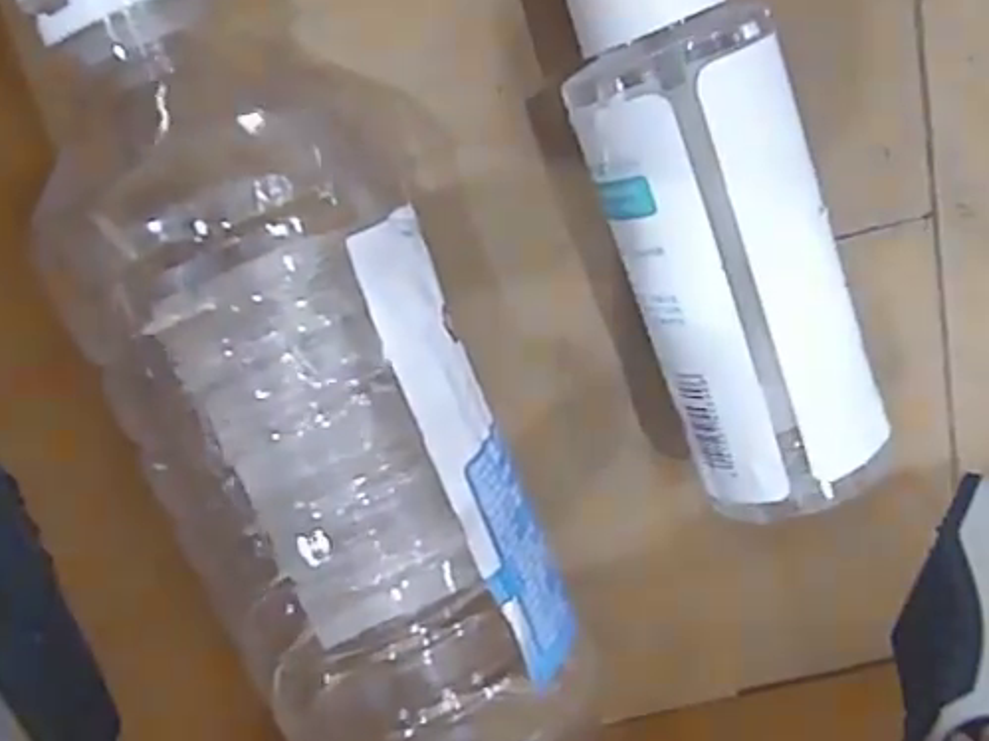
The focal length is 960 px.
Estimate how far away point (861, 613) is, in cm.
23.3
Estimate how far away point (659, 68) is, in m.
0.171
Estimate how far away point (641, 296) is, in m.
0.195
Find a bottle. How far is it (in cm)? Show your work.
Location: (682, 100)
Edge pixels: (591, 168), (795, 108)
Apparent span = √((795 − 591)² + (168 − 108)²) = 213 px
True span ≈ 3.9 cm
Distance = focal length × true span ÷ apparent span = 960 × 3.9 ÷ 213 = 17.6 cm
